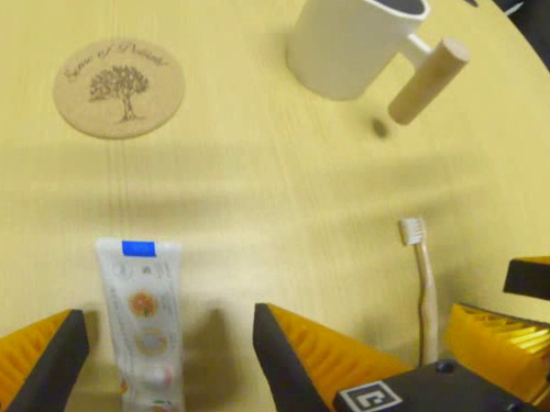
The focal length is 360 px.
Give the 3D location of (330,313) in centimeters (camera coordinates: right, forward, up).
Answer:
(3.9, 22.0, -7.9)

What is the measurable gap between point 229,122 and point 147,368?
0.626 feet

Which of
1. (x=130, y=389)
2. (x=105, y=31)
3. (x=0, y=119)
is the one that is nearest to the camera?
(x=130, y=389)

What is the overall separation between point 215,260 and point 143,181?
72 mm

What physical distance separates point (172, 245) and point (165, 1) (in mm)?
263

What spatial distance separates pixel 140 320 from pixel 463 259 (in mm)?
256

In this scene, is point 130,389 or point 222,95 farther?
point 222,95

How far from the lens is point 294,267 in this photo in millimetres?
222

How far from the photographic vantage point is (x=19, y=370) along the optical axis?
0.080m

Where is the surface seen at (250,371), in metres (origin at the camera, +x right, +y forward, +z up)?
(-0.007, 0.192, -0.113)

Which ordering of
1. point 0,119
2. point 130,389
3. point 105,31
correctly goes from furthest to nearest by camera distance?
1. point 105,31
2. point 0,119
3. point 130,389

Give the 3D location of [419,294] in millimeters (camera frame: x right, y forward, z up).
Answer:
(114, 248, -78)

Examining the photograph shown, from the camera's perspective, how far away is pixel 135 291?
179 mm

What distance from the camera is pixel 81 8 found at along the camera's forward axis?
0.244 metres

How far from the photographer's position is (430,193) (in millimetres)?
283

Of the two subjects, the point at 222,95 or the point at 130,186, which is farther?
the point at 222,95

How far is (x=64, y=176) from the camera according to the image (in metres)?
0.191

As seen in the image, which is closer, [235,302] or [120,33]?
[235,302]

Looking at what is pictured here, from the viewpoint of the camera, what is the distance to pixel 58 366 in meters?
0.098

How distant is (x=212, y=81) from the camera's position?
0.252m

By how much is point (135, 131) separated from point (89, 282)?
0.117 meters

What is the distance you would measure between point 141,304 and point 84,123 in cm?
14.0

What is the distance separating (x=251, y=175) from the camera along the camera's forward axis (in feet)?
0.767
